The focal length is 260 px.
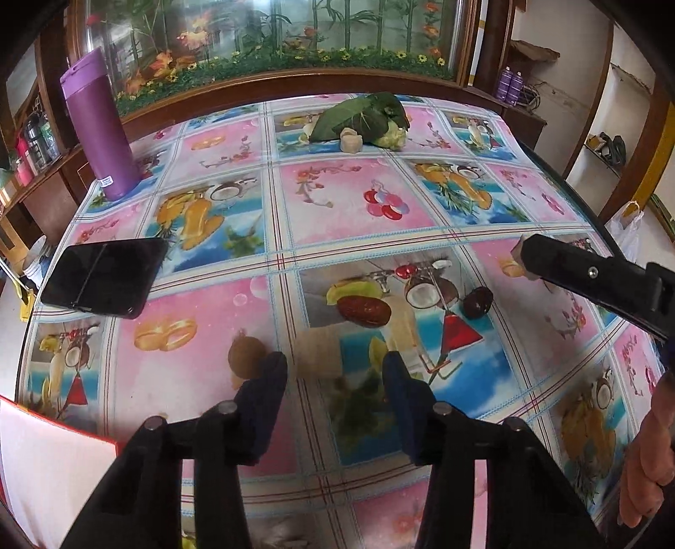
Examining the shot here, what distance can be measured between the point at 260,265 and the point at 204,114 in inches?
42.69

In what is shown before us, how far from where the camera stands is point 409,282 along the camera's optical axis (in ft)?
0.581

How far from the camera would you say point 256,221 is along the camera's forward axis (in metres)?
0.209

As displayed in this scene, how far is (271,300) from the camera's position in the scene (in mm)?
167

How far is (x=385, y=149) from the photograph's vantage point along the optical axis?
0.967 feet

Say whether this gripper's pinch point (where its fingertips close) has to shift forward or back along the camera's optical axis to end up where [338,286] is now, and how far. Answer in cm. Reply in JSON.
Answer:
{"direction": "forward", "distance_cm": 4.3}

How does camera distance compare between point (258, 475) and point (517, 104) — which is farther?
point (517, 104)

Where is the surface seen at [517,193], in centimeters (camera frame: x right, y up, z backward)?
(24.7, 13.1, -26.7)

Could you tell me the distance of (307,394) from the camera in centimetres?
13.5

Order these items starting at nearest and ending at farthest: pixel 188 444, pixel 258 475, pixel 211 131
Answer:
1. pixel 188 444
2. pixel 258 475
3. pixel 211 131

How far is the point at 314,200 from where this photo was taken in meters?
0.226

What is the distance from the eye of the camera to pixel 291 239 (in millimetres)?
197

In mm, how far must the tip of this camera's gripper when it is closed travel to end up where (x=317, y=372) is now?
18

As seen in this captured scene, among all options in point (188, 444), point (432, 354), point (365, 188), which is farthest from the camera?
point (365, 188)

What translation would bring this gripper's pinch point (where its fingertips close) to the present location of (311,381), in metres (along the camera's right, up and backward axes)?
(-0.012, -0.016, -0.009)

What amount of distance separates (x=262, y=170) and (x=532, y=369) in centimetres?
31.3

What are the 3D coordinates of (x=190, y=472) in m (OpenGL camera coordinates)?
(-0.081, -0.103, -0.103)

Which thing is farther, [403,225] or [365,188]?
[365,188]

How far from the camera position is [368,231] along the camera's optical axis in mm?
204

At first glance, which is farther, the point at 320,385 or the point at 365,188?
the point at 365,188

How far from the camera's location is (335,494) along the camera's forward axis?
0.104 metres

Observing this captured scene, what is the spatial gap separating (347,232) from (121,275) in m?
0.196

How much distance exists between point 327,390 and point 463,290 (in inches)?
4.70

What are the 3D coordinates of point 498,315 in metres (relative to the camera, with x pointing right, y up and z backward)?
(0.122, -0.018, -0.164)

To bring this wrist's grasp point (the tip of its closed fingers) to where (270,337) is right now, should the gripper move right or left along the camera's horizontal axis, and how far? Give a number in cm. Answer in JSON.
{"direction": "left", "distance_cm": 3.8}

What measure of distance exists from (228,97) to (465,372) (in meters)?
1.173

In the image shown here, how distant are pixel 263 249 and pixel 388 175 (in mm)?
158
